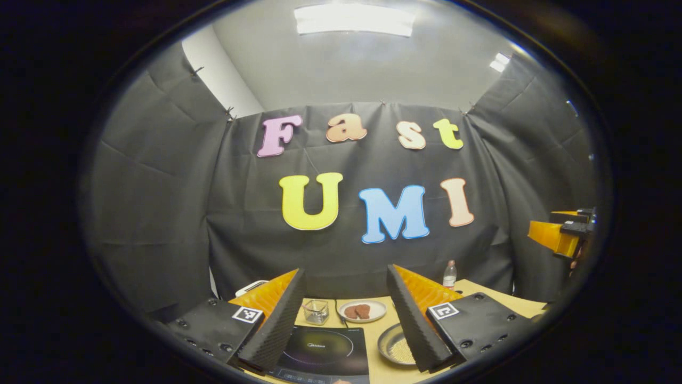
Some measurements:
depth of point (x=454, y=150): 991 millimeters.
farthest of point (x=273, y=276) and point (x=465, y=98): Point (x=465, y=98).
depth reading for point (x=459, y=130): 1059 millimeters.
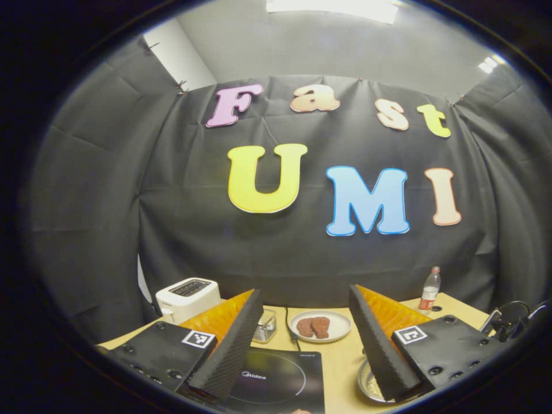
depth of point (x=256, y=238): 740 millimeters.
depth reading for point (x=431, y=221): 621 millimeters.
